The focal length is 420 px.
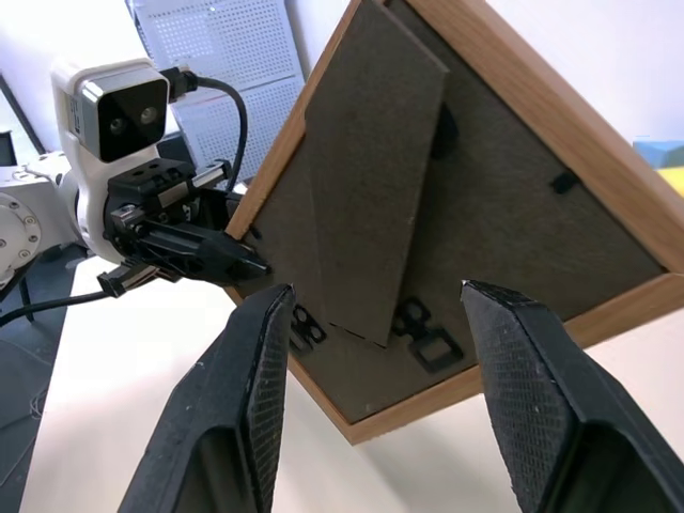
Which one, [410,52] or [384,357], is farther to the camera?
[384,357]

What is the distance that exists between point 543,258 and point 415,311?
57 millimetres

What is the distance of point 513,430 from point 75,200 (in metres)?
0.278

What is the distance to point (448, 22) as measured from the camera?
4.48 inches

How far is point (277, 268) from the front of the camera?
0.678ft

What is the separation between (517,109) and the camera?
11.3 centimetres

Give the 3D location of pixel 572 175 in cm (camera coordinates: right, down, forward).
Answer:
(6.3, -2.1, 11.1)

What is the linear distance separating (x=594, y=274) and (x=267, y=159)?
129 millimetres

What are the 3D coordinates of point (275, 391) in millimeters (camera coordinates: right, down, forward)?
(-11, 24, 75)

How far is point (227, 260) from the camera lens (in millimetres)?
206

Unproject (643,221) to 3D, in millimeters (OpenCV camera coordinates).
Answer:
(78, -9, 106)

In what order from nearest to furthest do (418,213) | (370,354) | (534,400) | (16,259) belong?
(534,400)
(418,213)
(370,354)
(16,259)

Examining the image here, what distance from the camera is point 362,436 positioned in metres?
0.227

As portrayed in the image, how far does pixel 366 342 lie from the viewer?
0.635ft

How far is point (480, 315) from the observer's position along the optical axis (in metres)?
0.096

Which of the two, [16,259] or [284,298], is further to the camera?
[16,259]

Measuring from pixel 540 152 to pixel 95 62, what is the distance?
20.1cm

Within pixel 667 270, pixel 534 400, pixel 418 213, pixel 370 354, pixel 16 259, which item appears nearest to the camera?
pixel 534 400

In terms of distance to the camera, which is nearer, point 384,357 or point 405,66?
point 405,66

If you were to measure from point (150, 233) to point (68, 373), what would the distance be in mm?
358

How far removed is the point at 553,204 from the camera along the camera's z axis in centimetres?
11.7

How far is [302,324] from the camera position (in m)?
0.216

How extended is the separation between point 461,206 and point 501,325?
6.1 centimetres
